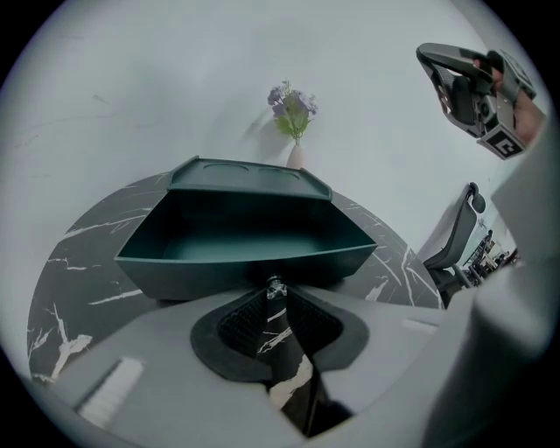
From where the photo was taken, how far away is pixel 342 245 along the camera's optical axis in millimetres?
191

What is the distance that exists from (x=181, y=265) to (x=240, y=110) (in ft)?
1.830

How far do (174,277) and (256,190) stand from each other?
0.141m

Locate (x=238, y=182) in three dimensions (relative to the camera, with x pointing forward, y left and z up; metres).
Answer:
(0.188, 0.061, 0.060)

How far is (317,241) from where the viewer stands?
0.746ft

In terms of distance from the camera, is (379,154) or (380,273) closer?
(380,273)

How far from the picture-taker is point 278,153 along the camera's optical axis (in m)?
0.516

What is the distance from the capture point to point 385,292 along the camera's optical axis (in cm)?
15.8

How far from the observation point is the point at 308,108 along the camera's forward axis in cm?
31.9

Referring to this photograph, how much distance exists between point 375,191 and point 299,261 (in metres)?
0.644

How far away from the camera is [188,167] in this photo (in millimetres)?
201

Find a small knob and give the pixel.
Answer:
[275, 283]

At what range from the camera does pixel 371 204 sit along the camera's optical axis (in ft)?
1.924

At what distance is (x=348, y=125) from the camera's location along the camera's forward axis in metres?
0.398

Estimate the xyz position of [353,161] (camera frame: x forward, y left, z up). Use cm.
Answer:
(48.5, -31.2, 25.9)

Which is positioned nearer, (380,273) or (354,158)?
(380,273)

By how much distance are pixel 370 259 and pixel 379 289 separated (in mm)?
64
